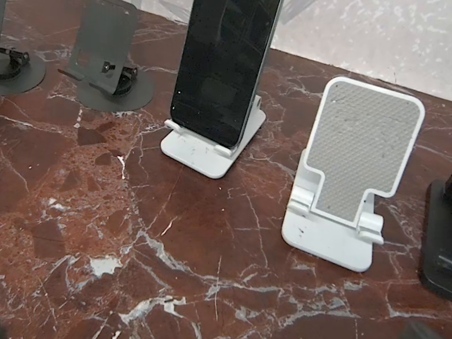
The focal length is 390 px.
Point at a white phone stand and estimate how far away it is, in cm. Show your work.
Location: (356, 153)
Opposite edges: (322, 258), (378, 87)
Size in the image = √((378 − 322)² + (258 − 87)²) = 180 px
Real size ≈ 12.2 cm
Distance from the camera = focal length × real size ÷ size in the image = 390 × 12.2 ÷ 180 = 26.4 cm
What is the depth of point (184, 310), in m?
0.253
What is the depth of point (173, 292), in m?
0.261
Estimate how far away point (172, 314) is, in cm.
25.0
